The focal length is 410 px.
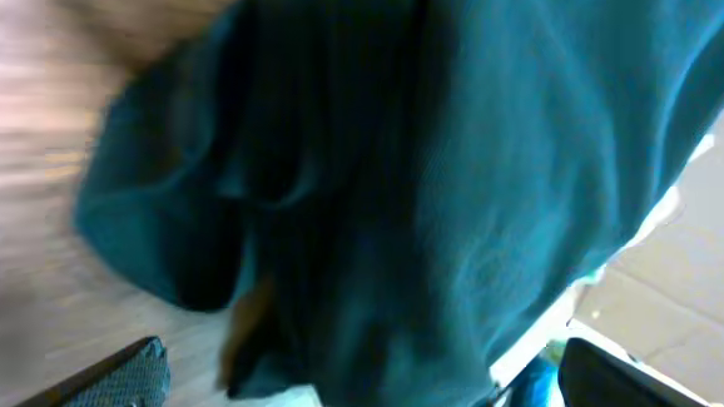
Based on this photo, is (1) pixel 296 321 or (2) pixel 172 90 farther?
(1) pixel 296 321

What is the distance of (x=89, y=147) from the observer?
8.8cm

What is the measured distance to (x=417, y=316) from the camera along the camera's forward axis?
11.8 cm

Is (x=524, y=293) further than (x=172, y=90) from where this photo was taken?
Yes

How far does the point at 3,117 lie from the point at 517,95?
10.9 cm

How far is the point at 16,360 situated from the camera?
0.096m

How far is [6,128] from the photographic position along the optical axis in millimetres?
77

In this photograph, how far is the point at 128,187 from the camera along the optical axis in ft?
0.316

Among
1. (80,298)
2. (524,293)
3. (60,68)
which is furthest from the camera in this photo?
(524,293)

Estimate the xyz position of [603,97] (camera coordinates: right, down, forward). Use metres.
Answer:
(0.070, -0.031, 0.117)

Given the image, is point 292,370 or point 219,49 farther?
point 292,370

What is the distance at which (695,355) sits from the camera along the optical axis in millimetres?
688

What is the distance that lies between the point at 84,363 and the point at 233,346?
0.048 m

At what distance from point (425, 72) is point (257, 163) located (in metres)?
0.049

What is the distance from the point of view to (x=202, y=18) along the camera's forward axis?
9.3 cm

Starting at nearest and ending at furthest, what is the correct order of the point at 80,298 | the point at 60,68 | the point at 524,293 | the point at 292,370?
the point at 60,68
the point at 80,298
the point at 524,293
the point at 292,370

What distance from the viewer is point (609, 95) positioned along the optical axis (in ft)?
0.388

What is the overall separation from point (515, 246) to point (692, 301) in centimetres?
77.4

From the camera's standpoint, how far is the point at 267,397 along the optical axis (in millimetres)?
174

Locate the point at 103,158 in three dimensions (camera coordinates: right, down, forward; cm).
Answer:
(-5.7, -1.0, 9.0)

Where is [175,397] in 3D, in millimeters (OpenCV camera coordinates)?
(-63, 66, 136)

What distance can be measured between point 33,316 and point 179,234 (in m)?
0.036

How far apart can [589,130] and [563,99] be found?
0.015m
